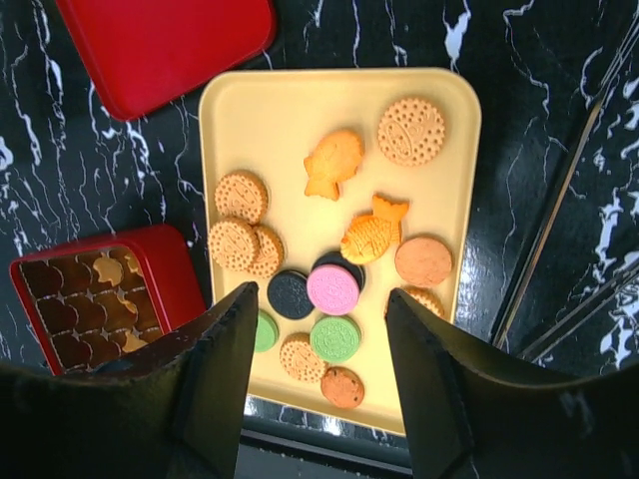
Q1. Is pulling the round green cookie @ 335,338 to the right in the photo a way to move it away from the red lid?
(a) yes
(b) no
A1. a

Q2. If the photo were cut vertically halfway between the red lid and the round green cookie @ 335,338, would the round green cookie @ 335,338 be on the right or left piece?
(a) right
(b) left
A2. a

